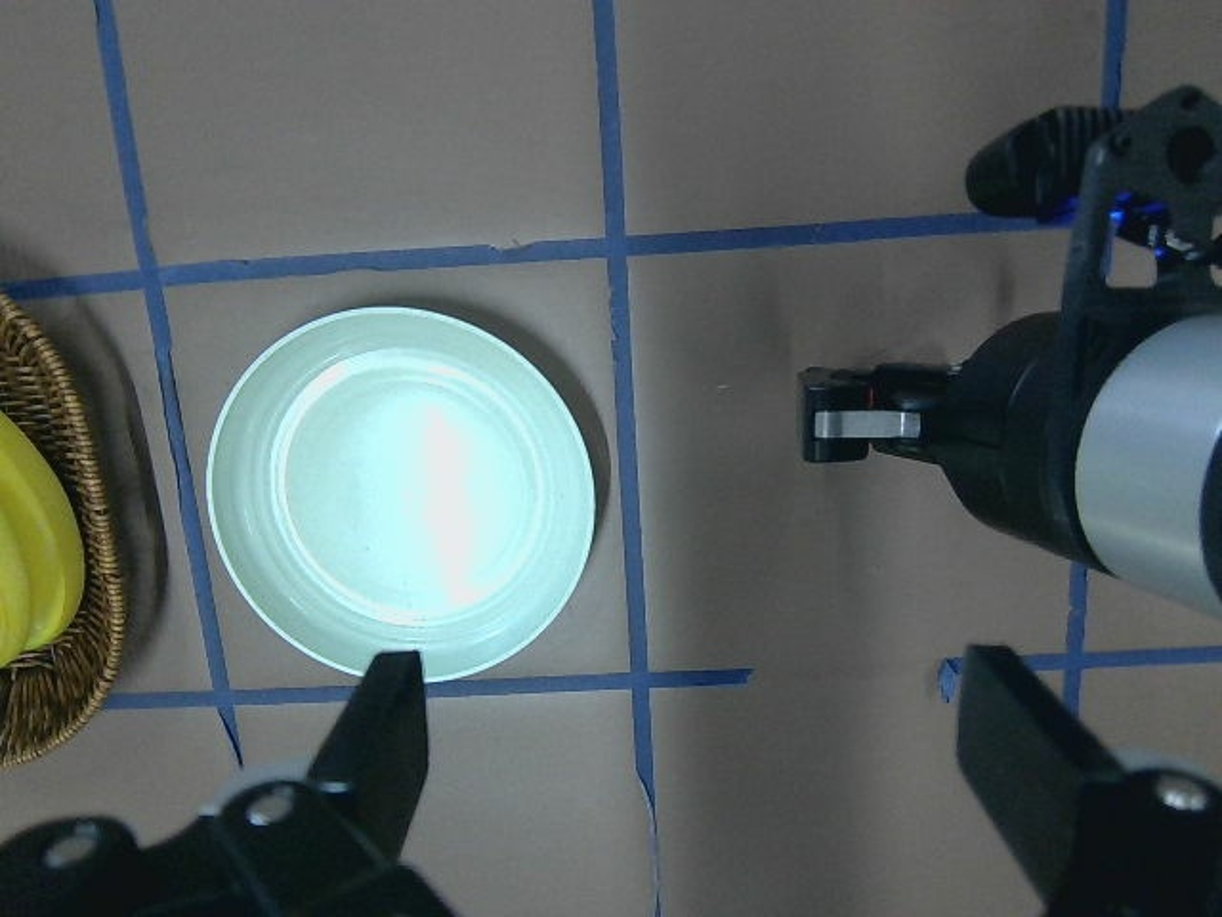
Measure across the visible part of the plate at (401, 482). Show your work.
Actual span ≈ 19.7 cm
Edges: (206, 477), (593, 506)
Apparent span = √((593 - 206)² + (506 - 477)²) = 388 px
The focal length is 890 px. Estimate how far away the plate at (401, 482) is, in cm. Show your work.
Depth = focal length · actual span / apparent span = 890 · 19.7 / 388 = 45.2 cm
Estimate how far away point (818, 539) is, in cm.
47.6
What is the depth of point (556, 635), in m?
0.493
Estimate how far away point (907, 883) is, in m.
0.526
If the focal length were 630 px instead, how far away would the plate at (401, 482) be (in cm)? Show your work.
Depth = focal length · actual span / apparent span = 630 · 19.7 / 388 = 32.0 cm
